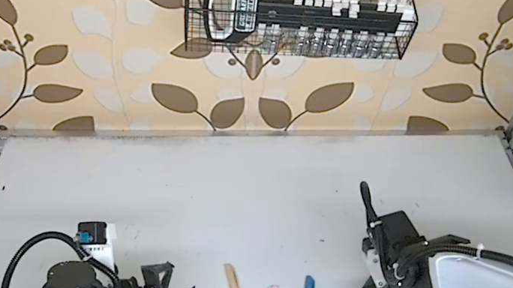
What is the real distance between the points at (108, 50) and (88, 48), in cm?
3.8
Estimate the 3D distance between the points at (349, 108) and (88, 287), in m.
0.775
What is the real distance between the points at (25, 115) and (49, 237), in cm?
57.8
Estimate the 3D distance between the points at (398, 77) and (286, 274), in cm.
48.0
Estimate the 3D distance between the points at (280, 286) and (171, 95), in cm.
47.3
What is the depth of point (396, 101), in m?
1.200
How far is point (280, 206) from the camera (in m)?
1.082
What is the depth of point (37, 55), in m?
1.109
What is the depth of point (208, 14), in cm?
85.9
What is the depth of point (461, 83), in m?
1.155
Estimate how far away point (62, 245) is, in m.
0.729
